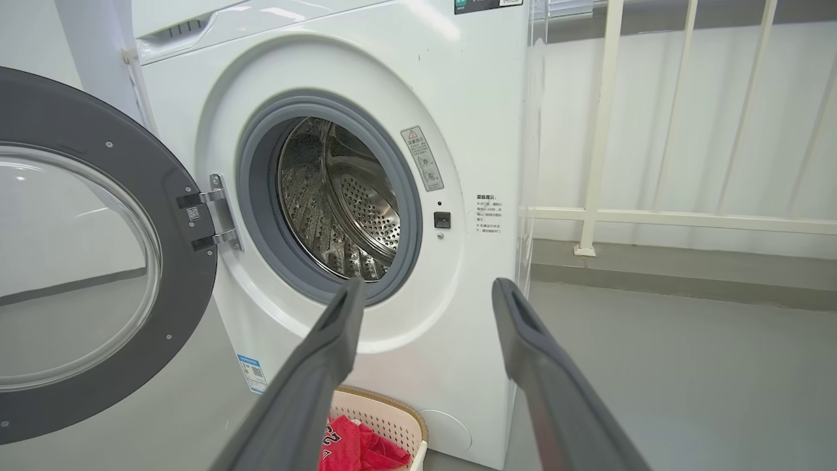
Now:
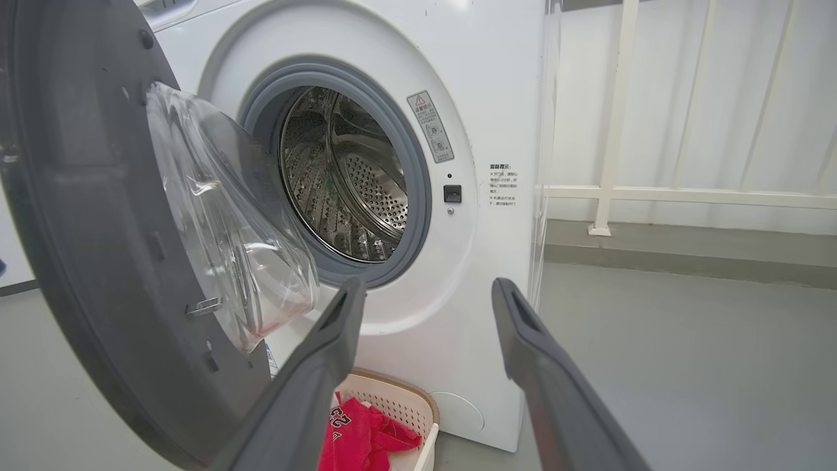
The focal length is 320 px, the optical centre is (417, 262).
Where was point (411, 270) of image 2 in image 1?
[403, 289]
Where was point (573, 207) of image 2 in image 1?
[559, 228]
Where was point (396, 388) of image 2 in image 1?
[386, 406]
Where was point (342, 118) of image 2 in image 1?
[338, 141]
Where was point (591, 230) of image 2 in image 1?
[576, 250]
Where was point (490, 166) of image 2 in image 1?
[477, 196]
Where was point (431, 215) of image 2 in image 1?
[422, 238]
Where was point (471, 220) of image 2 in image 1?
[459, 244]
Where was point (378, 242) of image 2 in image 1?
[370, 260]
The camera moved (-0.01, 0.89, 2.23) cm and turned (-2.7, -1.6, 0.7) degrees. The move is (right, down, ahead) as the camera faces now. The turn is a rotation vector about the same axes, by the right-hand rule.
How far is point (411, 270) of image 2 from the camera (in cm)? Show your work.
Same point in image 1: (403, 289)
Lens distortion: small
Without the rotation = (403, 289) rotated by (2.7, 1.6, -0.7) degrees = (412, 274)
Disparity in y = 274 - 270 = 4 px, too small to triangulate
Estimated depth ≈ 48.2 cm
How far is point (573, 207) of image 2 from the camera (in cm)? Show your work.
Same point in image 1: (559, 228)
Lens distortion: small
Without the rotation = (559, 228) rotated by (2.7, 1.6, -0.7) degrees = (570, 210)
Disparity in x = 570 - 573 = -3 px, too small to triangulate
Estimated depth ≈ 127.8 cm
